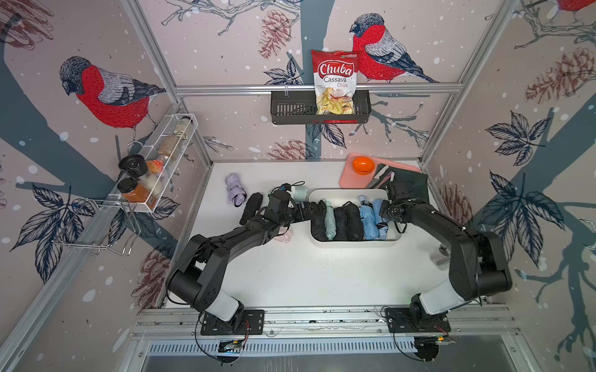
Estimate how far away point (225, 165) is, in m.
1.241
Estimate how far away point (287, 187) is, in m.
0.831
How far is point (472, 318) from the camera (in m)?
0.770
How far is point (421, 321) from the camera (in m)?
0.682
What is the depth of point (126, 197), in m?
0.619
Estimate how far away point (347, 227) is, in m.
0.918
